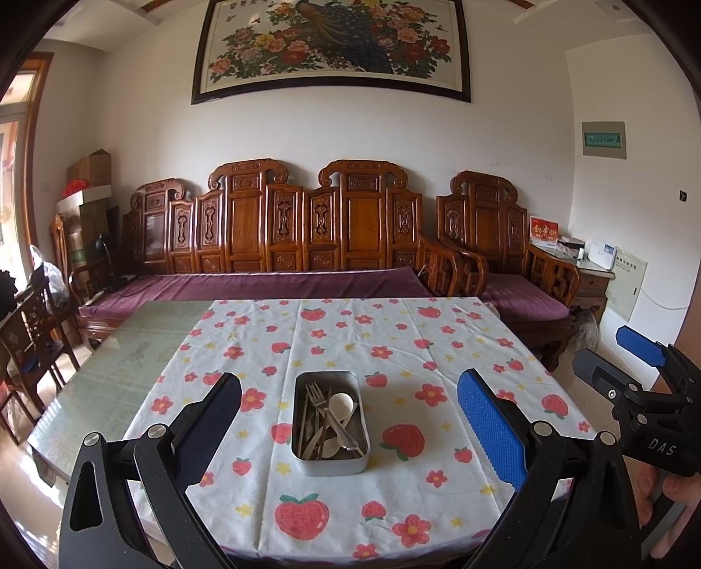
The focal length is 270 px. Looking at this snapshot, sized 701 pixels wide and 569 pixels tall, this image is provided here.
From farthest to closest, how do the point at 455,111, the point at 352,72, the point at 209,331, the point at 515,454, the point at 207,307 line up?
the point at 455,111
the point at 352,72
the point at 207,307
the point at 209,331
the point at 515,454

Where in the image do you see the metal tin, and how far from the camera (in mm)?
[331, 421], 453 mm

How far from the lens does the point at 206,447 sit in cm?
7.5

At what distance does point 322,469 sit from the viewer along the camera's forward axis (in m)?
0.351

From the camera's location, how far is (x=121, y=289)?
1.242 m

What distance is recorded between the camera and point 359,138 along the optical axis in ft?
4.605

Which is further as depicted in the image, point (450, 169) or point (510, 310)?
point (450, 169)

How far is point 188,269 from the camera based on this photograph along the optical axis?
1.518 meters

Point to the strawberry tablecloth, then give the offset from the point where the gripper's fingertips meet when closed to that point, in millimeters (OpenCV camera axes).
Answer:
[394,350], offset (117, 103, 555)

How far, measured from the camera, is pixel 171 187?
54.79 inches

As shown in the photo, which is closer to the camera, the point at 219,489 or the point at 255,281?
the point at 219,489

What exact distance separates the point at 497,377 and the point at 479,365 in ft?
0.200

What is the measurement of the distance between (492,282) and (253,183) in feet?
5.001

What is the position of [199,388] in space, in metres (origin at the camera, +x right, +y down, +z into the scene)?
(-0.345, 0.207, 0.524)

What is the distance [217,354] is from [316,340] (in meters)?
0.275

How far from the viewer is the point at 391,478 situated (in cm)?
36.0

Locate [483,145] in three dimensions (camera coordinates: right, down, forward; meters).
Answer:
(0.883, -1.008, 1.409)

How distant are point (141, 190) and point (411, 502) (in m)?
2.170

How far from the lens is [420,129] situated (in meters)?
1.381
